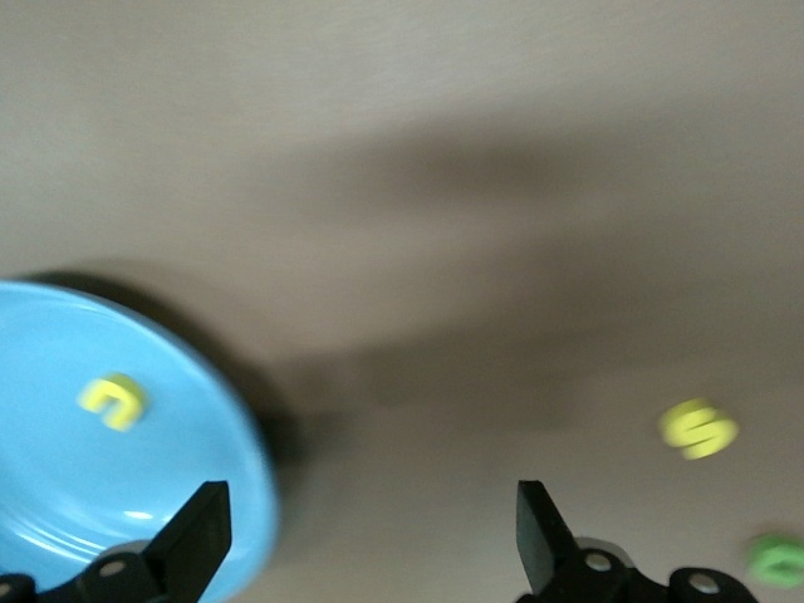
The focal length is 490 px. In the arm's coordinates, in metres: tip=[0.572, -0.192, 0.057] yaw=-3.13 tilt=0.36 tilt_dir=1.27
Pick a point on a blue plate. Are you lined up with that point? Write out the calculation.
Blue plate: pixel (88, 486)
Spot straight below the gripper: (398, 386)
Gap right in the picture ≈ -0.169 m
Gap up in the picture ≈ -0.070 m
Picture right, in the arm's axes = (cos(yaw), sin(yaw)) = (cos(-3.13), sin(-3.13)) = (-1.000, -0.012)
Picture up, in the arm's axes = (-sin(yaw), cos(yaw)) = (0.012, -1.000)
Move = gap right * picture right + gap up * picture up = -0.169 * (-1.000, -0.012) + (-0.070) * (0.012, -1.000) = (0.168, 0.072) m
Target = tip + move = (0.572, -0.192) + (0.168, 0.072) = (0.740, -0.120) m
Distance to move = sqrt(0.168^2 + 0.072^2) = 0.183 m
Lined up (within 0.02 m)? 0.183 >= 0.02, so no
